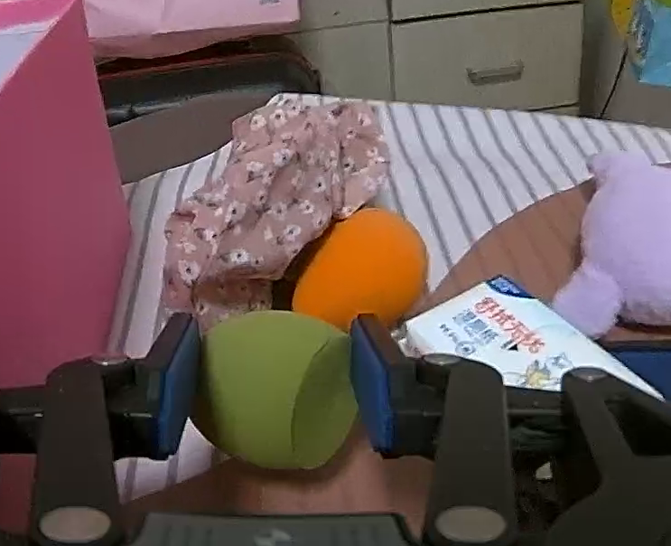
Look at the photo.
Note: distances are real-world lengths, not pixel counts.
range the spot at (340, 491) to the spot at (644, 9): 25.8 inches
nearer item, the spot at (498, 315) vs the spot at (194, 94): the spot at (498, 315)
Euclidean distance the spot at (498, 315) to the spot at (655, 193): 3.2 inches
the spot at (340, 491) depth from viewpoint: 7.3 inches
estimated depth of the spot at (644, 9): 25.0 inches
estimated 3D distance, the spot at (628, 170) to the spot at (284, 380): 6.8 inches
